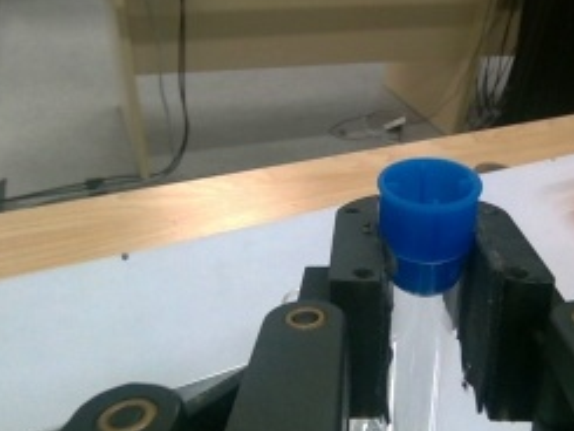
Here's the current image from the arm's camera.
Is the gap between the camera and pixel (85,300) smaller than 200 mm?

no

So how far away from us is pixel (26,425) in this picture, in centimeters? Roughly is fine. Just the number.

25

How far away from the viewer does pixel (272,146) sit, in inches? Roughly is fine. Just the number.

72

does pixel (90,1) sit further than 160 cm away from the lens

yes

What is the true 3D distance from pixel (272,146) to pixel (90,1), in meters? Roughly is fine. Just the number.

2.04

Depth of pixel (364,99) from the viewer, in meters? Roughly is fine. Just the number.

2.19

